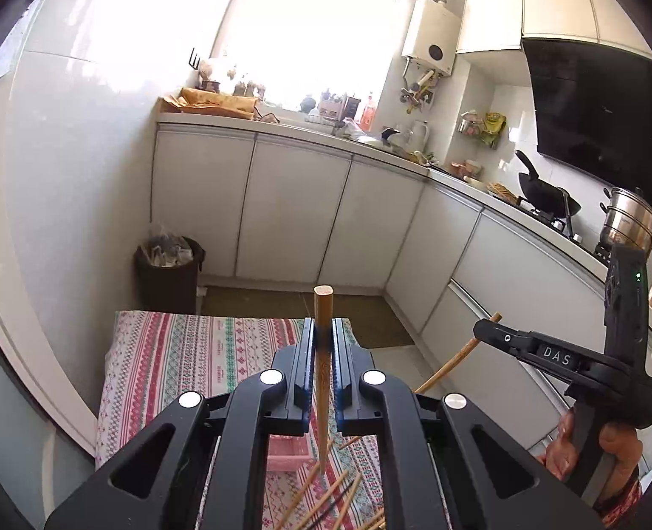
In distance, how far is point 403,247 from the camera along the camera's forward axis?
1.312 metres

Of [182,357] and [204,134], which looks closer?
[182,357]

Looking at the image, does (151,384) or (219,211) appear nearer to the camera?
(151,384)

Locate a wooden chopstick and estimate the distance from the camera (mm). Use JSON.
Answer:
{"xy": [323, 367], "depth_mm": 119}

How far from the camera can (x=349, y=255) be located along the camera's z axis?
1266 mm

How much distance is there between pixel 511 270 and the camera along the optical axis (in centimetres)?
71.7

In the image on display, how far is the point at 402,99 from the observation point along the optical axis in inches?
55.57

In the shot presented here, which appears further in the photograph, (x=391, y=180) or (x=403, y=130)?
(x=403, y=130)

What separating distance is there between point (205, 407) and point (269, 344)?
1.784 ft

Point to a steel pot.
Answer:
[630, 231]

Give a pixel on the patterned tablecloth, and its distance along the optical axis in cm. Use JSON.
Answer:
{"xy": [176, 359], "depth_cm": 45.3}

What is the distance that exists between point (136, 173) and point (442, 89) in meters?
1.784

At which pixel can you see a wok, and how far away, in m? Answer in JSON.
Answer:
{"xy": [542, 193], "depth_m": 0.721}

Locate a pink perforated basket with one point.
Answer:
(288, 452)

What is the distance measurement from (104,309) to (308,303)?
93.0 cm

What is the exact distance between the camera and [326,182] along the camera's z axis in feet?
3.426

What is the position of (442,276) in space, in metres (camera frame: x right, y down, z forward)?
(0.495, 0.049, 1.035)

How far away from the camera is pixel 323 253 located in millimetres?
1221

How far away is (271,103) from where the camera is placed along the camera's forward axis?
4.298 feet

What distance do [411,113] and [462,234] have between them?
1031 millimetres

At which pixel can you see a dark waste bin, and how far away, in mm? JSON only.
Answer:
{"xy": [168, 274], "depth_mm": 764}

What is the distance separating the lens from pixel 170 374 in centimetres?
41.9

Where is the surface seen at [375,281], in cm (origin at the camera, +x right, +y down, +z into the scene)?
(26.7, 9.0, 140.6)
